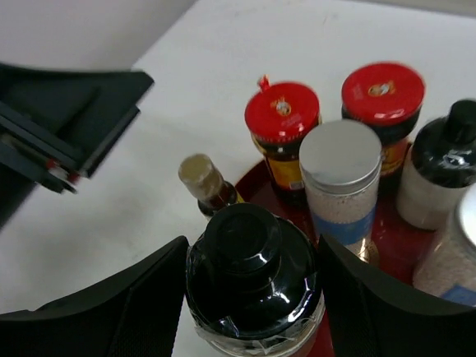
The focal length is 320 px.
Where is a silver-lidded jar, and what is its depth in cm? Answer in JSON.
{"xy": [340, 152], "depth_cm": 22.6}
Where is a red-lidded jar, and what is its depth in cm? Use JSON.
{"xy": [382, 94], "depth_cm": 26.2}
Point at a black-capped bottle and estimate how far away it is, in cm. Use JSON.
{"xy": [450, 155], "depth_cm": 24.6}
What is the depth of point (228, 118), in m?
0.48
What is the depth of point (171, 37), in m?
0.62
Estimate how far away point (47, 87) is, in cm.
19.5
